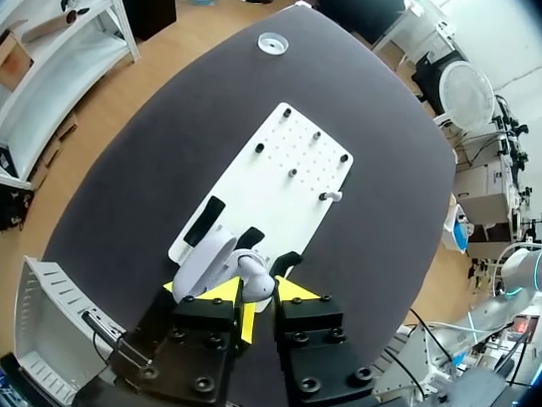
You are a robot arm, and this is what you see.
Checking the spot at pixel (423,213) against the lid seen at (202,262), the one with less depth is the lid seen at (202,262).
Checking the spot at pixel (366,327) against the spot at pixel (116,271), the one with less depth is the spot at pixel (116,271).
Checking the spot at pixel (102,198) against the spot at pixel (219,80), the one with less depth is the spot at pixel (102,198).
